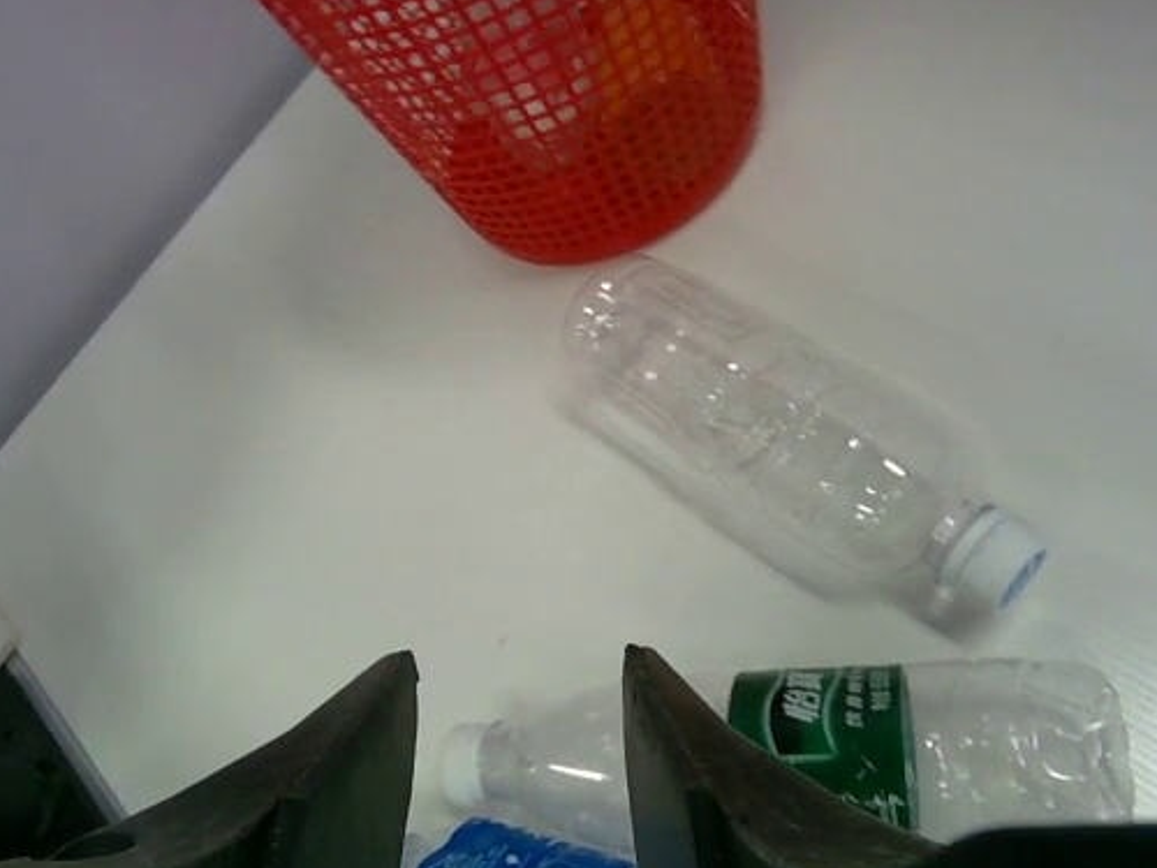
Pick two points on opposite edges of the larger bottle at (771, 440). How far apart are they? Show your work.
Real size ≈ 21.5 cm
Opposite edges: (567, 321), (1025, 588)
Size in the image = √((1025 - 567)² + (588 - 321)²) = 530 px
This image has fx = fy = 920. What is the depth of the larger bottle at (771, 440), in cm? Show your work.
Distance = focal length · real size / size in the image = 920 · 21.5 / 530 = 37.3 cm
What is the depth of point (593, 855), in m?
0.31
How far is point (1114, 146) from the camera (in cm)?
38.5
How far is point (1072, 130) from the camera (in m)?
0.40
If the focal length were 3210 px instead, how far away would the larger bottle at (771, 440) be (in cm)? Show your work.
Distance = focal length · real size / size in the image = 3210 · 21.5 / 530 = 130.2 cm
